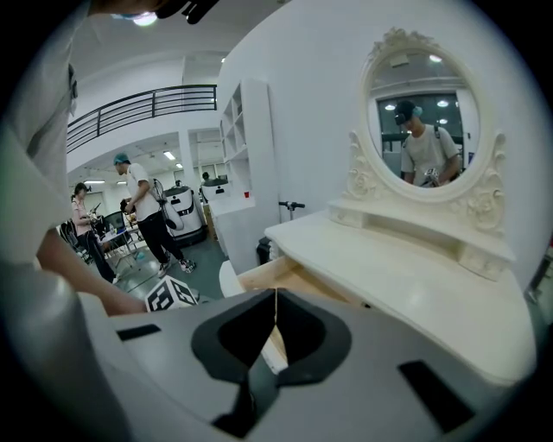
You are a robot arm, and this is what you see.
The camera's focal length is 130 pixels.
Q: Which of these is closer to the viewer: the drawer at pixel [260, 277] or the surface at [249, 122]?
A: drawer at pixel [260, 277]
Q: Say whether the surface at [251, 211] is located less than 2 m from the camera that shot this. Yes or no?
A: Yes.
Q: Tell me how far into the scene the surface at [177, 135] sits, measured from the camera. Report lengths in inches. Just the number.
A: 91.6
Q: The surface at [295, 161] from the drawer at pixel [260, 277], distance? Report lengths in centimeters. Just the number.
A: 82.4
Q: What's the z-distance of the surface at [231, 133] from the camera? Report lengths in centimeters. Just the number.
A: 129.4
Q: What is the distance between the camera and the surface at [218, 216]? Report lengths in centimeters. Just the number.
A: 99.2
